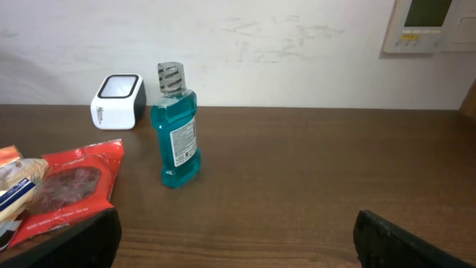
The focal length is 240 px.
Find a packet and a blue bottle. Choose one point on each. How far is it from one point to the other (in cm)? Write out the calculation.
Packet: pixel (71, 196), depth ≈ 30.0 cm
Blue bottle: pixel (174, 108), depth ≈ 30.1 cm
Offset in the image plane ≈ 17.0 cm
Depth offset = 30.1 - 30.0 = 0.1 cm
Distance = √(offset in the image plane² + depth offset²) = √(17.0² + 0.1²) = 17.0 cm
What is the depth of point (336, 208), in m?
0.326
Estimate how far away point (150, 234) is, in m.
0.288
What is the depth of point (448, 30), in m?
0.522
